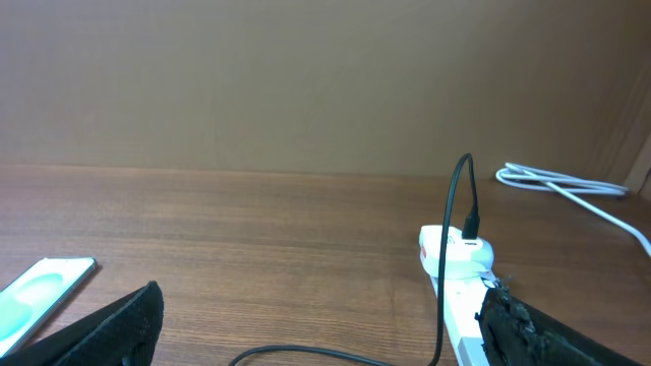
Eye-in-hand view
What's the distance from the claw tips to the phone, in inches?
15 inches.

